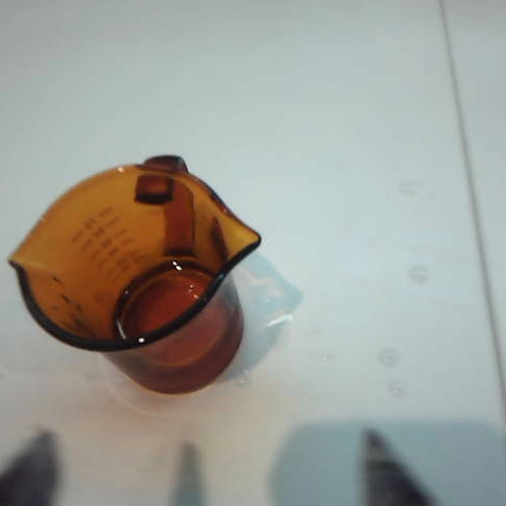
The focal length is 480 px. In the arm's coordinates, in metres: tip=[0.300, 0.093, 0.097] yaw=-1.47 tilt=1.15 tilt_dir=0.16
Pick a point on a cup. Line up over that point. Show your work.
Cup: at (139, 284)
Spot straight below the gripper: (255, 493)
Offset right in the image ≈ -0.044 m
Offset up in the image ≈ 0.070 m
Image right, in the arm's axes = (cos(yaw), sin(yaw)) = (cos(-1.47), sin(-1.47)) = (0.101, -0.995)
Image up, in the arm's axes = (-sin(yaw), cos(yaw)) = (0.995, 0.101)
Move = offset right × image right + offset up × image up = -0.044 × (0.101, -0.995) + 0.070 × (0.995, 0.101) = (0.065, 0.051) m
New position = tip + move = (0.300, 0.093) + (0.065, 0.051) = (0.365, 0.144) m
Distance to move = √(0.065² + 0.051²) = 0.083 m
Lined up before the move (within 0.02 m)? 0.083 ≥ 0.02, so no
